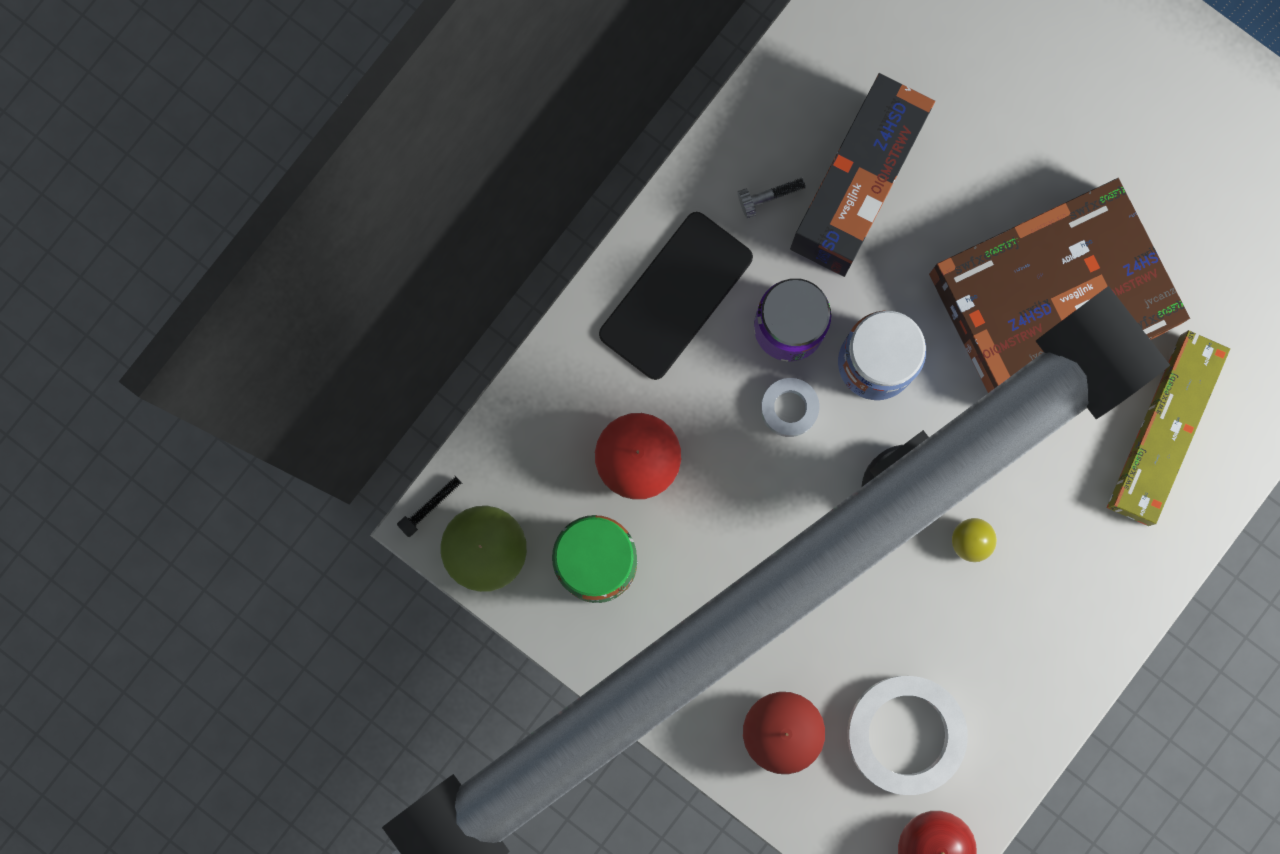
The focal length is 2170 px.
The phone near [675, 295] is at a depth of 2.13 m.
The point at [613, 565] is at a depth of 1.97 m.
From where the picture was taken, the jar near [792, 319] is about 2.04 m away.
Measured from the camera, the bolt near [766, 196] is 2.13 m away.
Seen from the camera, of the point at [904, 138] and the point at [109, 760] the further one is the point at [109, 760].
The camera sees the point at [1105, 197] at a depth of 2.09 m.
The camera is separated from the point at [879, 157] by 2.06 m.
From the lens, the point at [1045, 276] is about 2.08 m away.
